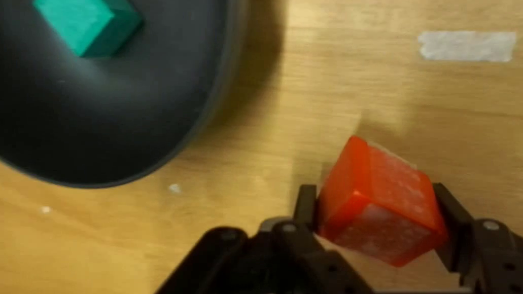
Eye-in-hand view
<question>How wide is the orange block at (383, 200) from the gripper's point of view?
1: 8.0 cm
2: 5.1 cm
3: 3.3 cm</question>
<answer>2: 5.1 cm</answer>
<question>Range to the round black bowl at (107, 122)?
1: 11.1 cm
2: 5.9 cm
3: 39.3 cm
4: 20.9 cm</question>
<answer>4: 20.9 cm</answer>
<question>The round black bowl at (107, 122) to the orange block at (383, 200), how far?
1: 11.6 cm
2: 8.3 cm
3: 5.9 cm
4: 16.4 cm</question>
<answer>4: 16.4 cm</answer>
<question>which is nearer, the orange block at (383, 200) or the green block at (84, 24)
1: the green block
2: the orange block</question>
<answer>2: the orange block</answer>
